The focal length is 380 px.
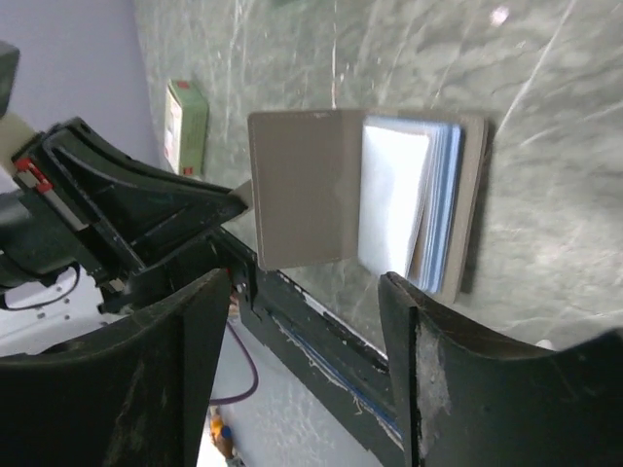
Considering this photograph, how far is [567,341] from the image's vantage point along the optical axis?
7.08 inches

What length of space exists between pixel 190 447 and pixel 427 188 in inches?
6.45

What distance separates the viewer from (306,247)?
26.1 cm

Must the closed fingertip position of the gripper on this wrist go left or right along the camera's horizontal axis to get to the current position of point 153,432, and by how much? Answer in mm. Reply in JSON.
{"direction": "left", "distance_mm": 30}

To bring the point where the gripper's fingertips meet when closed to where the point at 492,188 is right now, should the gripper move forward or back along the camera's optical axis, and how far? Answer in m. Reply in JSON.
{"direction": "forward", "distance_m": 0.043}

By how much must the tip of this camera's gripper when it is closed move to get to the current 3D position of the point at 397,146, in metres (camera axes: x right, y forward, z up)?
(0.048, 0.070, 0.065)

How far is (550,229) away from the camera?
17.4 centimetres

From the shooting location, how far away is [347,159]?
9.56 inches

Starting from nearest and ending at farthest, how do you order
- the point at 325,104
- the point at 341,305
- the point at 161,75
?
the point at 325,104
the point at 341,305
the point at 161,75

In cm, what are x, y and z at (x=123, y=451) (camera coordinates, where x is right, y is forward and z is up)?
(-3.6, 6.9, -4.0)

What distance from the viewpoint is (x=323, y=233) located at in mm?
259

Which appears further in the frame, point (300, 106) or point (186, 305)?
point (300, 106)

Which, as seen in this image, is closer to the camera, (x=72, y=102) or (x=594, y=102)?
(x=594, y=102)

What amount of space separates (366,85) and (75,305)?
1.288ft

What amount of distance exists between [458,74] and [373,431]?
0.28 meters

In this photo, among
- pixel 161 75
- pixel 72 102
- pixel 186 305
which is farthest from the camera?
pixel 72 102

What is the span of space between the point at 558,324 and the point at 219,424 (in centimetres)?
74.5

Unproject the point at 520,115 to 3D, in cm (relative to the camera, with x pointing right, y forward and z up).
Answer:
(9.2, 17.3, 5.3)

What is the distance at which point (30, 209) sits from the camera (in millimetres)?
219

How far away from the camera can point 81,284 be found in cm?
42.7

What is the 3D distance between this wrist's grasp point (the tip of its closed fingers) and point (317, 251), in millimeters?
114

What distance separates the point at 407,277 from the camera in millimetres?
228

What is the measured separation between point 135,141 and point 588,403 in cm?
76.1

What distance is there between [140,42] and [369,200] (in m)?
0.57

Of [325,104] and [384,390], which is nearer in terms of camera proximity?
[325,104]

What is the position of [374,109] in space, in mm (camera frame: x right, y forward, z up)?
(35, 241, 76)

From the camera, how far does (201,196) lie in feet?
0.86
